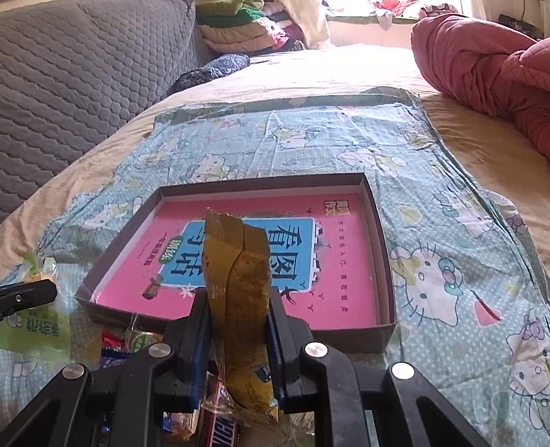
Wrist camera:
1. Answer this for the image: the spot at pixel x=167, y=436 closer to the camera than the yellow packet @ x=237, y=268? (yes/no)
No
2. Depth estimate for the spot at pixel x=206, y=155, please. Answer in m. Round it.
0.54 m
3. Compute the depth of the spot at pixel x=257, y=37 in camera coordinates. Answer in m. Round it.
1.58 m
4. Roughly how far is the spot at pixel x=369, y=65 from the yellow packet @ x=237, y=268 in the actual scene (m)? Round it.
1.21 m
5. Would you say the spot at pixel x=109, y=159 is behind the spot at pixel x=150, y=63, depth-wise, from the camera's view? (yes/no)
No
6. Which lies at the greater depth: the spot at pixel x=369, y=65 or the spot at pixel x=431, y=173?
The spot at pixel x=369, y=65
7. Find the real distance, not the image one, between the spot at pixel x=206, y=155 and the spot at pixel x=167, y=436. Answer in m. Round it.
0.48 m
